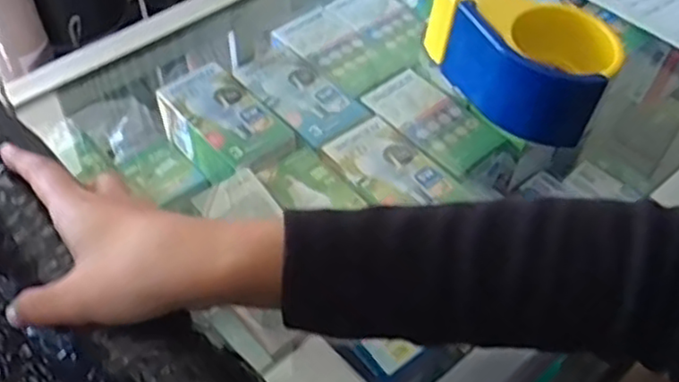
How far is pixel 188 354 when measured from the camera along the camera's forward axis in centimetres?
29.2

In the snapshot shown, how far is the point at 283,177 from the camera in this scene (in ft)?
1.773

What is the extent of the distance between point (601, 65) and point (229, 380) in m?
0.344

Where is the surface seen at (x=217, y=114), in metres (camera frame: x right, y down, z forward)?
(-0.103, -0.062, 0.577)

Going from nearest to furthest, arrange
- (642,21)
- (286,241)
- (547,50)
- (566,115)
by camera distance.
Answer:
(286,241)
(566,115)
(547,50)
(642,21)

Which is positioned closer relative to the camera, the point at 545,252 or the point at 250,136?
the point at 545,252

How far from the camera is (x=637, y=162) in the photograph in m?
0.734

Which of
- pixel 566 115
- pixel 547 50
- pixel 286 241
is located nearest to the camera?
pixel 286 241

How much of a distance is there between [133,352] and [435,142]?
1.113 ft

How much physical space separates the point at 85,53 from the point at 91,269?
34.6 cm

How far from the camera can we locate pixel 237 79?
23.99 inches

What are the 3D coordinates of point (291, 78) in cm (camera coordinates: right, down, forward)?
(-4.4, -9.8, 61.0)

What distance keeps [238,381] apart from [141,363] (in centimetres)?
4.2

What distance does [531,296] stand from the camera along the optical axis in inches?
11.09

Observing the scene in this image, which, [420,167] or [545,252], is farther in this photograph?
[420,167]

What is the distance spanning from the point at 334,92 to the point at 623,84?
0.254 m

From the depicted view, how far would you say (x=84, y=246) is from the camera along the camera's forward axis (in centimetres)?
29.1

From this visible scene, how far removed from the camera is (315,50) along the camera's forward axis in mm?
637

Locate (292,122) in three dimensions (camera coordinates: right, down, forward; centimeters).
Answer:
(-4.1, -5.6, 57.5)

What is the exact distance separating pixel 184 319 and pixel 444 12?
0.971ft

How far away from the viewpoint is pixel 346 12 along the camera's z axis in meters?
0.668

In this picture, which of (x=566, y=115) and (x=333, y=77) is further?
(x=333, y=77)

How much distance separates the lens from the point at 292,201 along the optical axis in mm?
529
